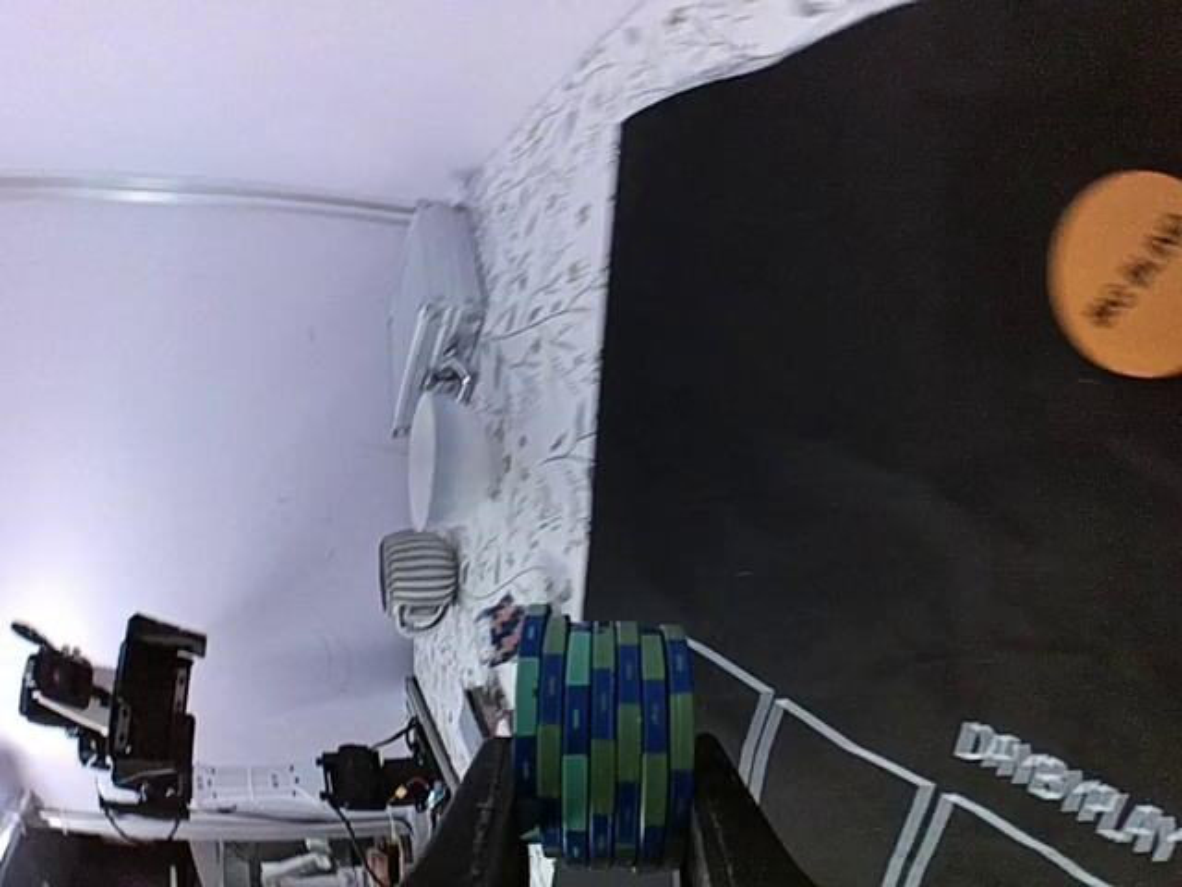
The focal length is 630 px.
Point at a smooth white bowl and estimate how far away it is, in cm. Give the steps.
Position in the image: (449, 462)
Opposite edges: (451, 398), (451, 523)
Span in pixels = 523 - 398 = 125 px
True span ~ 10.3 cm
Depth = focal length * true span / span in pixels = 630 * 10.3 / 125 = 51.9 cm
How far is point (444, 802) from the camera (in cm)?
69.9
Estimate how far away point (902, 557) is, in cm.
17.1
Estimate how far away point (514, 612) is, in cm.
39.2
